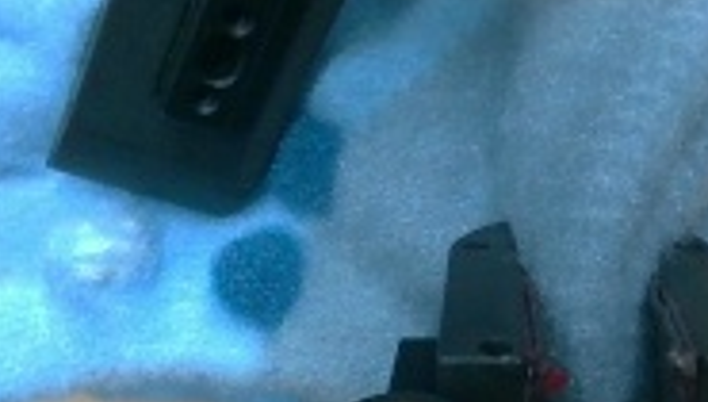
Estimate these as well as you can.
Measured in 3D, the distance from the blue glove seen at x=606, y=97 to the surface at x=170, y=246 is 56 mm.
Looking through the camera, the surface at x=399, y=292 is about 98 mm away.
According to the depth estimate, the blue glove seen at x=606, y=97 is 92 mm from the camera.
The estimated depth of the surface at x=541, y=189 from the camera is 93 mm.
